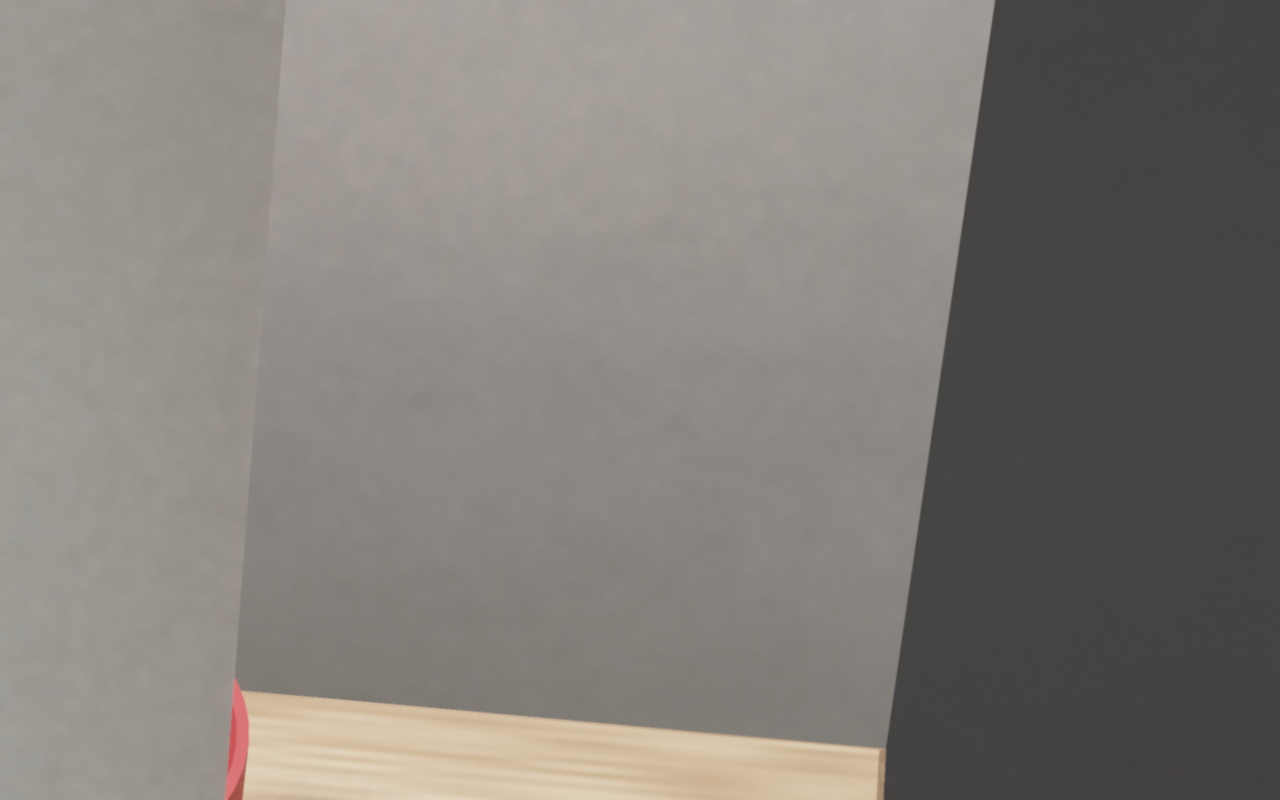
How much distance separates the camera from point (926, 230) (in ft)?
2.90

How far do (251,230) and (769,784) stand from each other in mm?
525

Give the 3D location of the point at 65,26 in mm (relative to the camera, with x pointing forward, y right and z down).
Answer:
(295, -54, -35)

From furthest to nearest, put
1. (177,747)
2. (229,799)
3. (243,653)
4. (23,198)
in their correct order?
(243,653) > (229,799) > (177,747) > (23,198)

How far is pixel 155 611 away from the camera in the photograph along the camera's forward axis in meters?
0.36

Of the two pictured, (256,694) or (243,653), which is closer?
(256,694)

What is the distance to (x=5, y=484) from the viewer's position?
339mm

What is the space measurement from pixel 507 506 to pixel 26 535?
658 millimetres

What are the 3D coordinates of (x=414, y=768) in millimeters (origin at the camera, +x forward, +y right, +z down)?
(842, -61, 100)

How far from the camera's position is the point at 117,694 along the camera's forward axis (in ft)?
1.21

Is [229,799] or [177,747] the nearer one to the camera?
[177,747]

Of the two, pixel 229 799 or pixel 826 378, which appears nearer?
pixel 229 799

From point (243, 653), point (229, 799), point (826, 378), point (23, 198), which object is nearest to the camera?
point (23, 198)

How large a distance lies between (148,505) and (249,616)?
0.72 metres

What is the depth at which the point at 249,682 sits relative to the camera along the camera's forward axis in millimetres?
1095

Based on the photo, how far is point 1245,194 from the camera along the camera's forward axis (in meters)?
2.03

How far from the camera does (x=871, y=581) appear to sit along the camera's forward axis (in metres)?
1.01

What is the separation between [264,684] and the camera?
43.13 inches

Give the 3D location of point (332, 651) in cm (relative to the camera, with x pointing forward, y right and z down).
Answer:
(107.5, -10.6, 8.7)

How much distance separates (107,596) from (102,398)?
3.3cm

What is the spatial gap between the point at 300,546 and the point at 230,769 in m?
0.28

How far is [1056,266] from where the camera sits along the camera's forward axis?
6.523ft

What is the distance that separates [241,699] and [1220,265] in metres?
1.33
